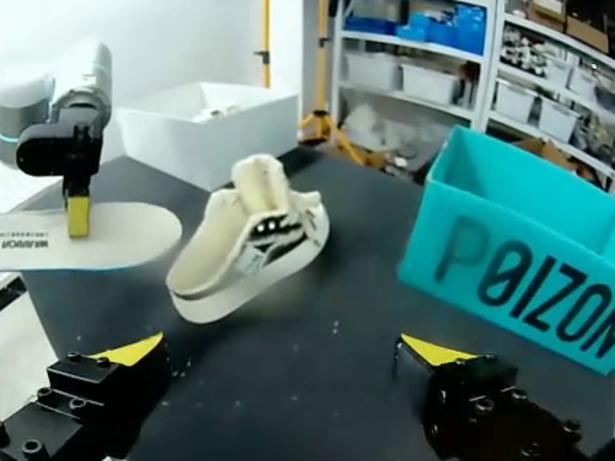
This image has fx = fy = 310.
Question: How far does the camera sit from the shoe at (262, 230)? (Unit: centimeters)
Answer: around 35.2 centimeters

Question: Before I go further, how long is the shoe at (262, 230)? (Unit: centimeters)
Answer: around 20.0 centimeters

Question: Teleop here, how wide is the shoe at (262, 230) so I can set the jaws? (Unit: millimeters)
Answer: around 126 millimeters

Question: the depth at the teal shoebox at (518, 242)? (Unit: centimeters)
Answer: around 26.4 centimeters

